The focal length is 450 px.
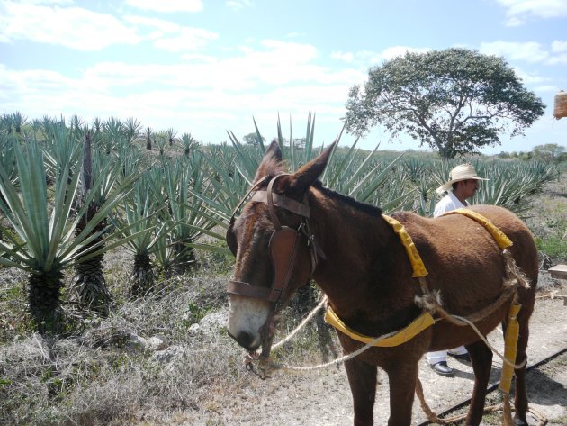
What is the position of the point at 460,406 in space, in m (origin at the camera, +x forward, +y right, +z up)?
(3.72, 1.45, -1.59)

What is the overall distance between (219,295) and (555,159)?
164 feet

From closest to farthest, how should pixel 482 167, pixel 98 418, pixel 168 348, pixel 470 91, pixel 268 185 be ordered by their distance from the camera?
pixel 268 185
pixel 98 418
pixel 168 348
pixel 482 167
pixel 470 91

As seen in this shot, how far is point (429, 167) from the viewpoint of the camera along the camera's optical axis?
1944 cm

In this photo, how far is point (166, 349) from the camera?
4.39 meters

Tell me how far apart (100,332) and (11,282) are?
2119 mm

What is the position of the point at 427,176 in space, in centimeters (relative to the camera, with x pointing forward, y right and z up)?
(1648, 522, 131)

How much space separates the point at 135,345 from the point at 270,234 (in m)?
3.20

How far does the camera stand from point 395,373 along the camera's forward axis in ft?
7.14

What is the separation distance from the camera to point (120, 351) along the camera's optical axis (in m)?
4.25

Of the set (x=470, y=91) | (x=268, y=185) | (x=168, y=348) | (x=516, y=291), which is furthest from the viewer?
(x=470, y=91)

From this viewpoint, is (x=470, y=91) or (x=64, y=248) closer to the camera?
(x=64, y=248)

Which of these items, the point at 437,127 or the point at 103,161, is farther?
the point at 437,127

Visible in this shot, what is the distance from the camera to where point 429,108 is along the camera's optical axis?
110ft

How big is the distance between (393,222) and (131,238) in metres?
3.22

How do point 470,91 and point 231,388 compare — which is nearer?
point 231,388

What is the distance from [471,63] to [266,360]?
34303 mm

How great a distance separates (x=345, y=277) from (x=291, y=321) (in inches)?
132

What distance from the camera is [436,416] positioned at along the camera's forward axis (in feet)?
10.8

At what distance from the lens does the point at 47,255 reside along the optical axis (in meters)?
4.37

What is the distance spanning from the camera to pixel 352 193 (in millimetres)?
5008

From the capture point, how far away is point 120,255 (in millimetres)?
7992

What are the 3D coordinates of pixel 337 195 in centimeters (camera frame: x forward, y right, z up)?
(217, 26, 8)
